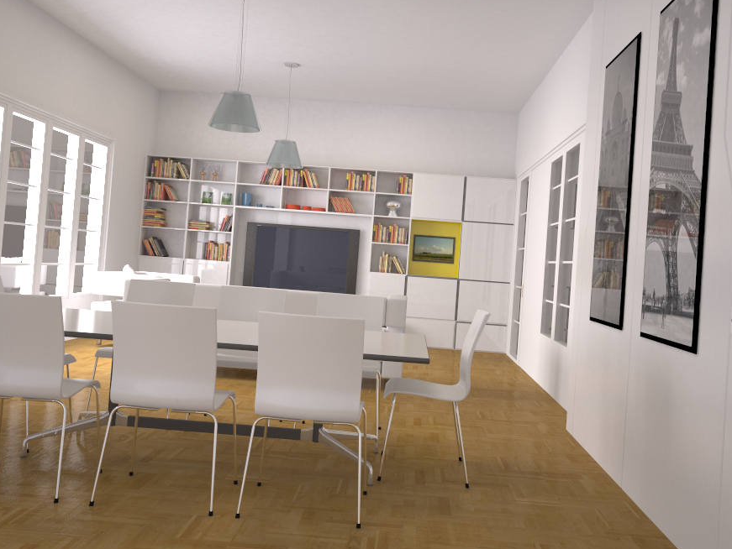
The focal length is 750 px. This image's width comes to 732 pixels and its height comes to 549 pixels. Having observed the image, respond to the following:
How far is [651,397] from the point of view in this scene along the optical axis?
379 centimetres

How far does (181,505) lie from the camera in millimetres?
3488

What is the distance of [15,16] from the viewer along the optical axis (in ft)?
23.3

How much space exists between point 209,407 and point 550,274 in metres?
5.22

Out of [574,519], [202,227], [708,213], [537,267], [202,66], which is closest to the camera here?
[708,213]

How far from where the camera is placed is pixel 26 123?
7580mm

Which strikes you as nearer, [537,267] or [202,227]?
[537,267]

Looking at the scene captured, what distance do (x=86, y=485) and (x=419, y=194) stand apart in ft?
24.7

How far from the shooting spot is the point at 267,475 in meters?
4.04

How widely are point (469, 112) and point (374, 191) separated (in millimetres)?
1883

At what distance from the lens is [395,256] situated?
420 inches

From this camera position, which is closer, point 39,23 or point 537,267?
point 39,23

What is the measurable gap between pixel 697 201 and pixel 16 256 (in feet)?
21.8

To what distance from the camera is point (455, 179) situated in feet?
34.6

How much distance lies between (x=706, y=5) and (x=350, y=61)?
19.0 ft

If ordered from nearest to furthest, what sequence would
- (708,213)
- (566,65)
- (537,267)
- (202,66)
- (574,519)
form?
1. (708,213)
2. (574,519)
3. (566,65)
4. (537,267)
5. (202,66)

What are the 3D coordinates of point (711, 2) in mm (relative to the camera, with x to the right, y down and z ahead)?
(1541, -1216, 3236)

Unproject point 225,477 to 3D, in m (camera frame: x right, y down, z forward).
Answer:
(-0.73, 1.06, 3.96)

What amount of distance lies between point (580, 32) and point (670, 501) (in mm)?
4805

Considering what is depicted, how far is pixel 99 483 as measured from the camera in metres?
3.72

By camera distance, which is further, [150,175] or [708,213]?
[150,175]

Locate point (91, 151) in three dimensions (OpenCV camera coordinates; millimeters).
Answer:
(-3346, -1502, 9118)

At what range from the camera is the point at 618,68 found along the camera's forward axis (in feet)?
15.6
